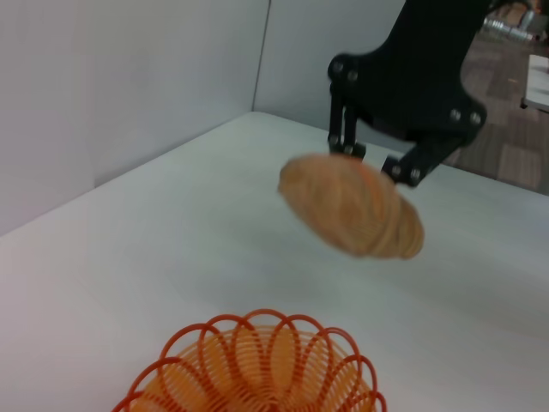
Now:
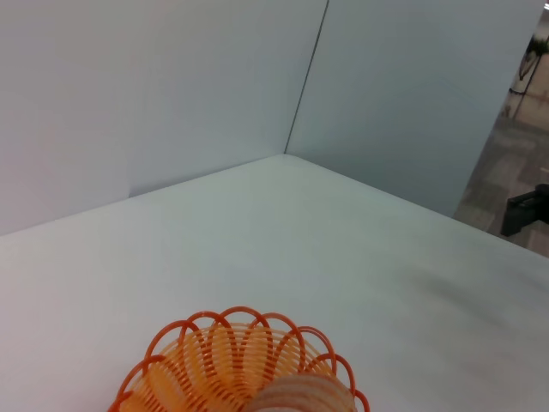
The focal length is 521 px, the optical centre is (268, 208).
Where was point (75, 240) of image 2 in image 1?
[45, 248]
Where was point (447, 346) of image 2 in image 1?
[438, 304]
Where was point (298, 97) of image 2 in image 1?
[259, 50]
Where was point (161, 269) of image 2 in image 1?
[140, 267]
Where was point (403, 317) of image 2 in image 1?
[392, 279]
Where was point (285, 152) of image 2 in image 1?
[252, 109]
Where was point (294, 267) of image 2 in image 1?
[277, 241]
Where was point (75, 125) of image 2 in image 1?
[23, 126]
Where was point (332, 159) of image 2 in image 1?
[302, 111]
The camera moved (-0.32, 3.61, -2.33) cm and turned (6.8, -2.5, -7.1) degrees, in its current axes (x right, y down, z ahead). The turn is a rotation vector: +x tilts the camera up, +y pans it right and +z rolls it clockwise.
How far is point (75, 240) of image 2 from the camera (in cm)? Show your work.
In image 1: (45, 248)
Lens distortion: small
Corrected for the turn = (45, 248) rotated by (-6.8, 2.5, 7.1) degrees = (62, 283)
Parallax in y = 283 - 240 = 43 px
Pixels from centre = 283 - 208 = 75 px
Depth = (focal length * move down - pixels from centre * move ahead) / parallax = (521 * 3.61 - 75 * (-2.33)) / 43 = (1880.81 - (-174.75)) / 43 = 2055.56 / 43 = 47.8 cm
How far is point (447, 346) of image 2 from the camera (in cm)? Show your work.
In image 1: (438, 304)
Lens distortion: small
Corrected for the turn = (438, 304) rotated by (-6.8, 2.5, 7.1) degrees = (452, 395)
Parallax in y = 395 - 346 = 49 px
Pixels from centre = 395 - 208 = 187 px
Depth = (focal length * move down - pixels from centre * move ahead) / parallax = (521 * 3.61 - 187 * (-2.33)) / 49 = (1880.81 - (-435.71)) / 49 = 2316.52 / 49 = 47.3 cm
